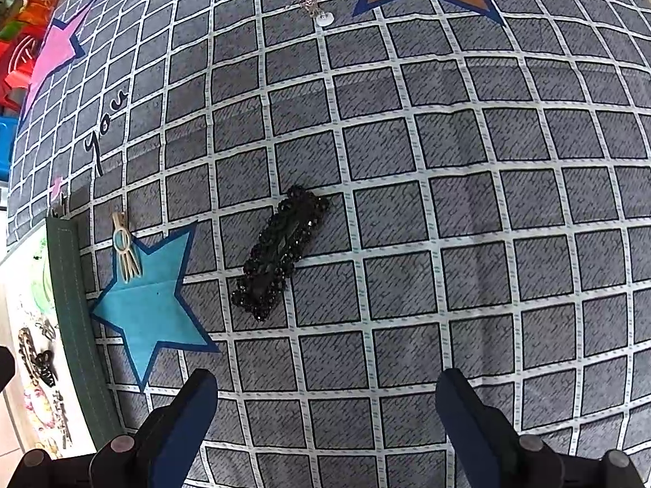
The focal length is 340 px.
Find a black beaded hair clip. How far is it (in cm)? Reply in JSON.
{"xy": [281, 253], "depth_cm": 19.0}
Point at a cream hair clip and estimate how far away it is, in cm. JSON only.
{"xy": [125, 244], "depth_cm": 22.5}
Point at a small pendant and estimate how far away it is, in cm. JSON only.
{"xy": [318, 12], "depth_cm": 18.5}
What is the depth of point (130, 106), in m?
0.23
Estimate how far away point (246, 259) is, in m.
0.20
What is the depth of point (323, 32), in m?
0.19
